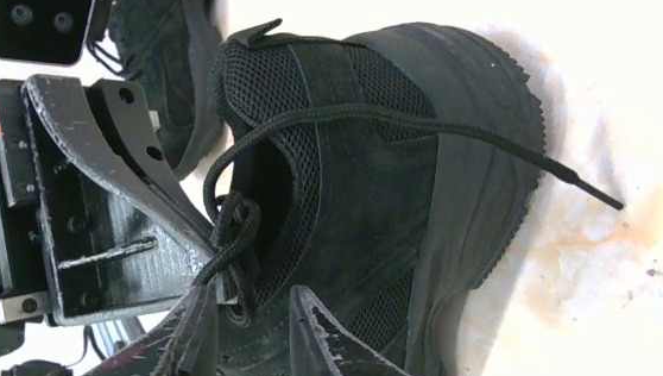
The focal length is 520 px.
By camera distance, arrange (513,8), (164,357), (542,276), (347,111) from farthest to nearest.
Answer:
(513,8) > (542,276) > (347,111) > (164,357)

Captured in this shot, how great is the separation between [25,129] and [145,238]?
70 mm

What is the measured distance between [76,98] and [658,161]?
207 mm

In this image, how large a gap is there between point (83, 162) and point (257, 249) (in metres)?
0.071

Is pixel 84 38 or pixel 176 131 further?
pixel 176 131

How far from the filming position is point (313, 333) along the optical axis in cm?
10.2

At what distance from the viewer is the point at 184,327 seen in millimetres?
102

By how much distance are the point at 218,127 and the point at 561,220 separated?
30.3 cm

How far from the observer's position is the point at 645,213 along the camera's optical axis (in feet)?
0.577

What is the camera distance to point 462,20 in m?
0.247

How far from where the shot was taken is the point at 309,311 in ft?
0.382

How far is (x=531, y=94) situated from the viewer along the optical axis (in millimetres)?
207

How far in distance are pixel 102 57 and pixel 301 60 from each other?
0.373m

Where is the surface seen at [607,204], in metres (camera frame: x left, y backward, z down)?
(-0.092, -0.185, 0.006)

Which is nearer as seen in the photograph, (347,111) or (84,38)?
(347,111)

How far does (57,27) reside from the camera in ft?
0.721

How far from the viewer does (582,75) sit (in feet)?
0.653

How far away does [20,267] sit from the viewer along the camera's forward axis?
187 millimetres

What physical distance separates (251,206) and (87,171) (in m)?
0.067

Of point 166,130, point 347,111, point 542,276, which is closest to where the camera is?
point 347,111

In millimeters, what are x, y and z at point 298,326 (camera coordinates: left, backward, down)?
(7, -109, 30)

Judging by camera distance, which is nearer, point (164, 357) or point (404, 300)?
point (164, 357)

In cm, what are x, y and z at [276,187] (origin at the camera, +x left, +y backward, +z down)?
(1.9, -17.4, 0.0)
